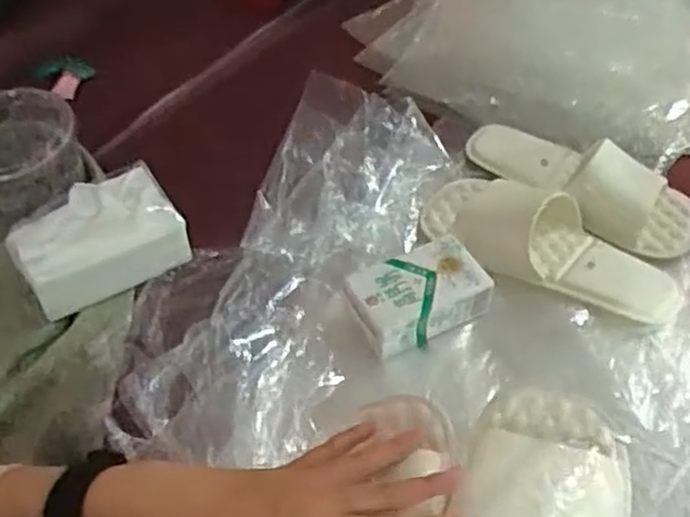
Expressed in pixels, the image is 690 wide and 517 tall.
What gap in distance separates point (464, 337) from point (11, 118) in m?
0.450

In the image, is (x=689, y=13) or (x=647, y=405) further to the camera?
(x=689, y=13)

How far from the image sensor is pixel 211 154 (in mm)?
850

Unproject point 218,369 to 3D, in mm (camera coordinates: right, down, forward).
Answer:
(-96, 85, 581)

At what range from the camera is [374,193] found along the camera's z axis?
2.280 ft

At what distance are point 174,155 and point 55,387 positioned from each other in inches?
12.72

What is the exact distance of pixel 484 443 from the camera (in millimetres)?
472

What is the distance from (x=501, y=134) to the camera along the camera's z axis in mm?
736

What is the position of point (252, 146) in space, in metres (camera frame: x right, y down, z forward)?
(-0.103, -0.126, 0.854)

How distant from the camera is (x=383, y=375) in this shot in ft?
1.939

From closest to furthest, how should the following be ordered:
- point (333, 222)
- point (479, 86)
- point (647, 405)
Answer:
point (647, 405) < point (333, 222) < point (479, 86)

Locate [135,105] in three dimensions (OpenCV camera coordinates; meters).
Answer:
(-0.219, -0.160, 0.802)

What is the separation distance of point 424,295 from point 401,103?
0.246 meters

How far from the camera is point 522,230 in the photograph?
0.634m

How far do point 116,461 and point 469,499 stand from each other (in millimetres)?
206

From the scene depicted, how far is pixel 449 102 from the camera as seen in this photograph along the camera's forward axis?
774 millimetres

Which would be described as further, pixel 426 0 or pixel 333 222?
pixel 426 0

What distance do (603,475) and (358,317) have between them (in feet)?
0.753

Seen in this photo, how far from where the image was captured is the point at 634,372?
1.811 ft

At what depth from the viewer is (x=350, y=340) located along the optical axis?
61.6 cm

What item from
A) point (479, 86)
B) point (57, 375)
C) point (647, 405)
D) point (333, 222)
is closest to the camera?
point (647, 405)

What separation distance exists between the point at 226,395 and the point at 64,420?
142 millimetres

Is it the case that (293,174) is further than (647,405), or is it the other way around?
(293,174)
